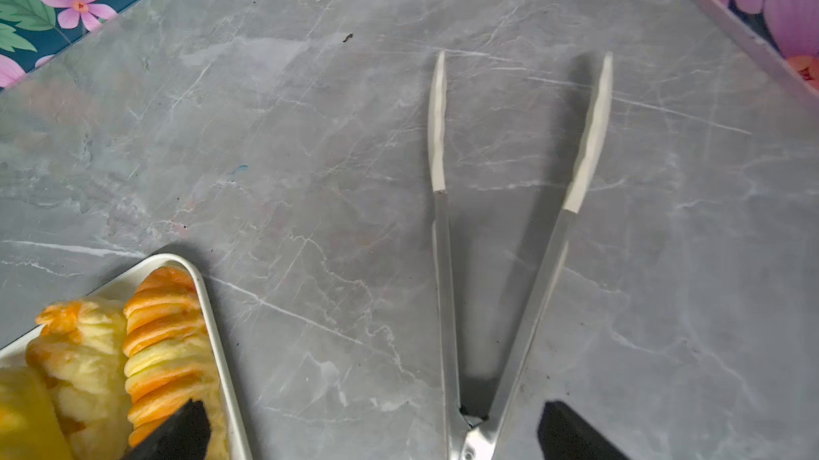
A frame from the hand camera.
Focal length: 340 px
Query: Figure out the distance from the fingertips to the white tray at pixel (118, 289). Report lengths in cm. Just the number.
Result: 23.2
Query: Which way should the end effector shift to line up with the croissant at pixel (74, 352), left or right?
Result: left
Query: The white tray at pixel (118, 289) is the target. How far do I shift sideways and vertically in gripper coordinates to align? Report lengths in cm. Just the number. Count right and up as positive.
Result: -17.8, -5.9
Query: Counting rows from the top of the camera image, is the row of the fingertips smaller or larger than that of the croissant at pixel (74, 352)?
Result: larger
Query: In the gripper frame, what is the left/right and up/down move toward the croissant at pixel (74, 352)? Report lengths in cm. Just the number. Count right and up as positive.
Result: -17.3, -6.5
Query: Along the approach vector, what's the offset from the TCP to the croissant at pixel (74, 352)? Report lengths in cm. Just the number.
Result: 8.7
